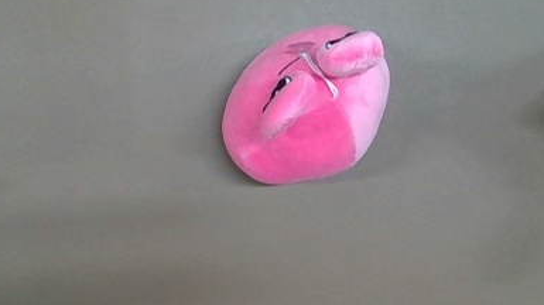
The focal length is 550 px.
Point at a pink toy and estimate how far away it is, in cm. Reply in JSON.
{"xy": [305, 103], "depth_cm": 49.9}
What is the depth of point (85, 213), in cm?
65.5
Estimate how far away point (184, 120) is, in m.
0.644
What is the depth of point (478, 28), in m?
0.646
